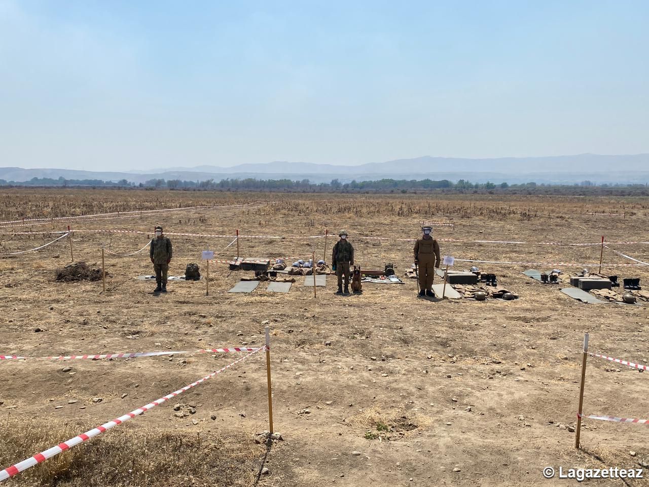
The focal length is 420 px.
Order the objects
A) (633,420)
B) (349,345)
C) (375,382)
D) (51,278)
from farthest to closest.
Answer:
(51,278), (349,345), (375,382), (633,420)

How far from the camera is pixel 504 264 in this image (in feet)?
53.5

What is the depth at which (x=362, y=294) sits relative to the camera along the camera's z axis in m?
11.9

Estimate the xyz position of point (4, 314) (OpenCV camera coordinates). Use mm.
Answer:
(-7472, 1651, 9703)

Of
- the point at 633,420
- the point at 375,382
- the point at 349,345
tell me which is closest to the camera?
the point at 633,420

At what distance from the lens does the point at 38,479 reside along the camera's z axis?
4121 millimetres

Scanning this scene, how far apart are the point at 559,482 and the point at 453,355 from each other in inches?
135

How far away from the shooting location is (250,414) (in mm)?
5613

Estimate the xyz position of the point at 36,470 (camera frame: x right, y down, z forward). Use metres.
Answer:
(-2.92, 2.29, 4.21)

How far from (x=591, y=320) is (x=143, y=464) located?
9599mm

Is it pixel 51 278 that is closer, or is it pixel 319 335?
pixel 319 335

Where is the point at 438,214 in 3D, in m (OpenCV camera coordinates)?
(10.24, -2.58, 37.41)

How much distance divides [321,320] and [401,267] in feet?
22.4

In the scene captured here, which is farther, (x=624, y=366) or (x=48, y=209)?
(x=48, y=209)

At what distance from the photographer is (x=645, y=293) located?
11.7m

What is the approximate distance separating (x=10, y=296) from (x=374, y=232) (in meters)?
18.6

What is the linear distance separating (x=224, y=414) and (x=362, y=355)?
2.89m

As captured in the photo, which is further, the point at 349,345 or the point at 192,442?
the point at 349,345

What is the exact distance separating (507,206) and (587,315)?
139 ft

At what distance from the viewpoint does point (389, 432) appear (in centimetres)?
520

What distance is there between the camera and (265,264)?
1416 cm

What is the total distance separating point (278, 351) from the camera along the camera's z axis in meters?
7.75

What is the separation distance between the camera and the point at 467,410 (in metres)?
5.76
